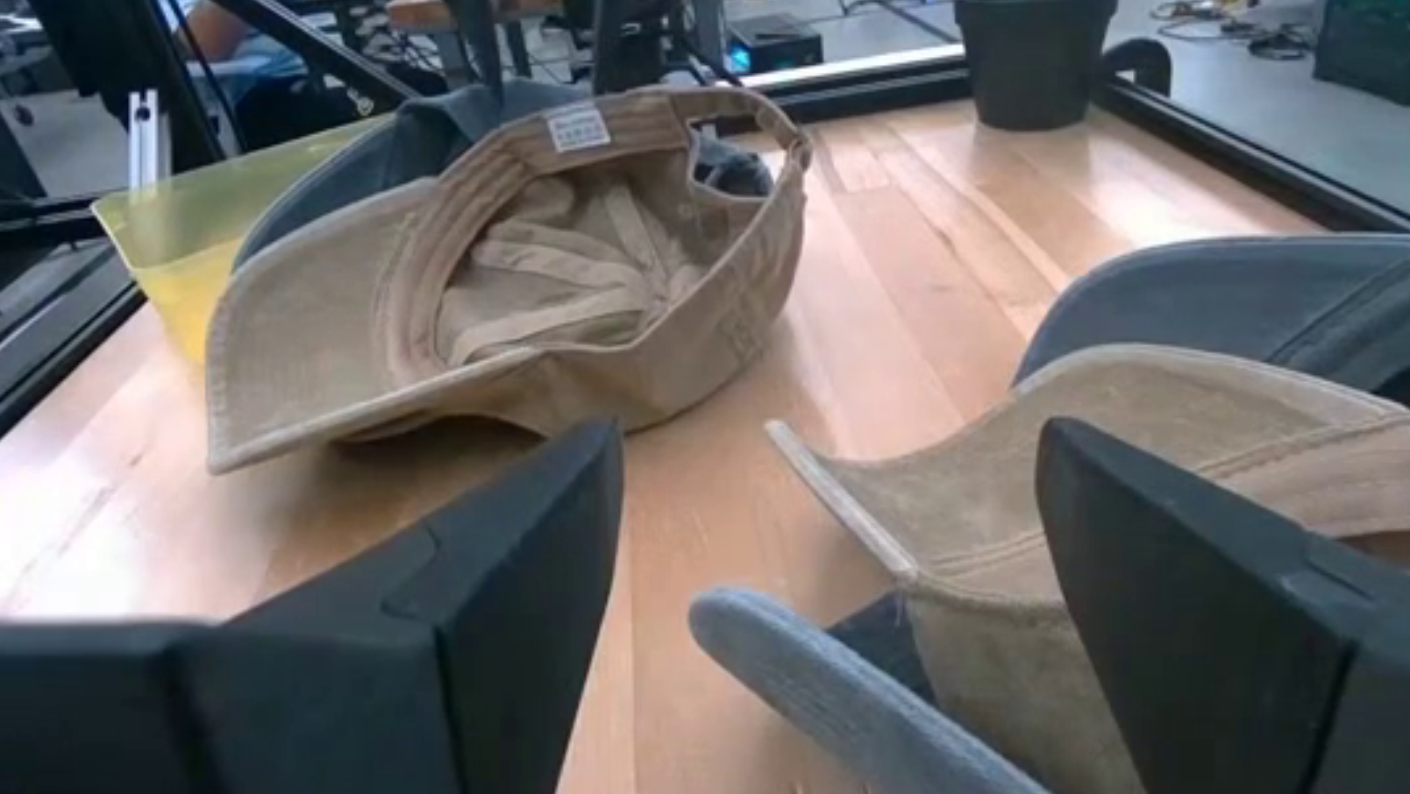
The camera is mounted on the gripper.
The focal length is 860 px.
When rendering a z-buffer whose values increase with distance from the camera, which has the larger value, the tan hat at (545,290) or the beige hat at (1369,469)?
the tan hat

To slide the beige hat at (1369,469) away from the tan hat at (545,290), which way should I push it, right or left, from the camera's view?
right

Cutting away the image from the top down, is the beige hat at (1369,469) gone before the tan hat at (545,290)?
no

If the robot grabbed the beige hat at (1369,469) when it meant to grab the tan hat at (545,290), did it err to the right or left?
right

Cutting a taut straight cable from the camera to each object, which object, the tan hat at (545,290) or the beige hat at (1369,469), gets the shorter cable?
the beige hat

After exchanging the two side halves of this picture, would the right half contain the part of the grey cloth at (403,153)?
yes

